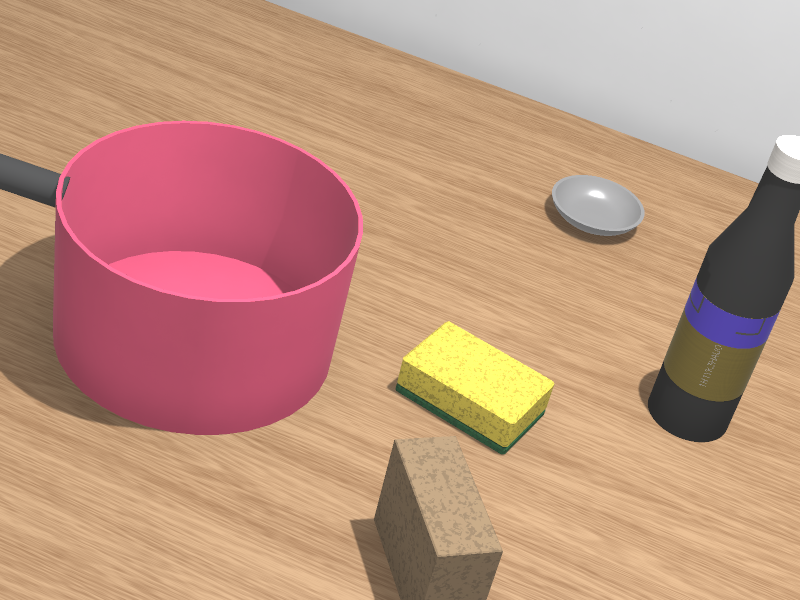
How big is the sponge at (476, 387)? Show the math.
True size: about 9.8 cm
Edges: (413, 349), (535, 423)
Size in pixels = sqrt((535 - 413)^2 + (423 - 349)^2) = 143 px
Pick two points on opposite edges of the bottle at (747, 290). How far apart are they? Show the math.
True size: about 5.9 cm
Edges: (699, 270), (782, 305)
Size in pixels = sqrt((782 - 699)^2 + (305 - 270)^2) = 90 px
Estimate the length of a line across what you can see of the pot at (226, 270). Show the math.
True size: about 20.5 cm
Edges: (53, 306), (359, 244)
Size in pixels = sqrt((359 - 53)^2 + (306 - 244)^2) = 312 px
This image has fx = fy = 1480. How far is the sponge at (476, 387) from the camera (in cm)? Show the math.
Distance = focal length * true size / size in pixels = 1480 * 9.8 / 143 = 101.4 cm
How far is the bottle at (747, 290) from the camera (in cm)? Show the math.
Distance = focal length * true size / size in pixels = 1480 * 5.9 / 90 = 97.0 cm
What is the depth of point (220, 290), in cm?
107.9
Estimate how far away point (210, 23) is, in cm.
139.0
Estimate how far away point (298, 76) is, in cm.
134.5
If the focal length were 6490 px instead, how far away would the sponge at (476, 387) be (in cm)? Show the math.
Distance = focal length * true size / size in pixels = 6490 * 9.8 / 143 = 444.8 cm
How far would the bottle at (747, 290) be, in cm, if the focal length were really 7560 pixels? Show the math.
Distance = focal length * true size / size in pixels = 7560 * 5.9 / 90 = 495.6 cm
